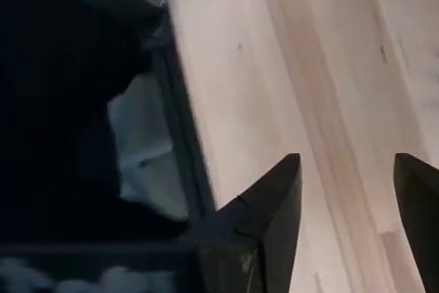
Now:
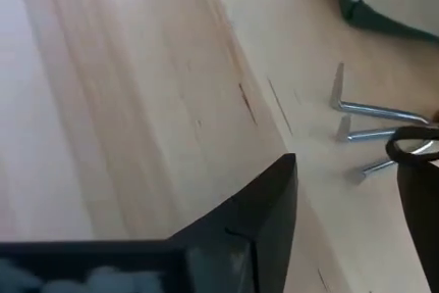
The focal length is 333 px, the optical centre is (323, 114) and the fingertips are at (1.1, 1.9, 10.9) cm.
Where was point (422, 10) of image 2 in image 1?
out of view
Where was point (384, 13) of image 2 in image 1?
out of view
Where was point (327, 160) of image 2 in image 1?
[434, 93]
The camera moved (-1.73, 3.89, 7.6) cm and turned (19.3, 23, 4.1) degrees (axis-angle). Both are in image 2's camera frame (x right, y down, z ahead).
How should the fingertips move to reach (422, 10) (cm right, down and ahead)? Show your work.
In image 1: out of view, so can't triangulate
Depth ~ 14.2 cm
Right of the camera = (x - centre x) * depth / focal length = (422 - 323) * 14.2 / 333 = 4.2 cm
Down from the camera = (y - centre y) * depth / focal length = (10 - 114) * 14.2 / 333 = -4.4 cm
From the fingertips = (right, down, depth) - fingertips = (4.2, -4.4, 14.2) - (1.1, 1.9, 10.9) = (3.1, -6.3, 3.3) cm
Between the fingers? no
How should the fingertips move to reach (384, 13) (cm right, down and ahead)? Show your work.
In image 1: out of view, so can't triangulate
Depth ~ 15.0 cm
Right of the camera = (x - centre x) * depth / focal length = (384 - 323) * 15.0 / 333 = 2.7 cm
Down from the camera = (y - centre y) * depth / focal length = (13 - 114) * 15.0 / 333 = -4.5 cm
From the fingertips = (right, down, depth) - fingertips = (2.7, -4.5, 15.0) - (1.1, 1.9, 10.9) = (1.6, -6.4, 4.1) cm
Between the fingers? no
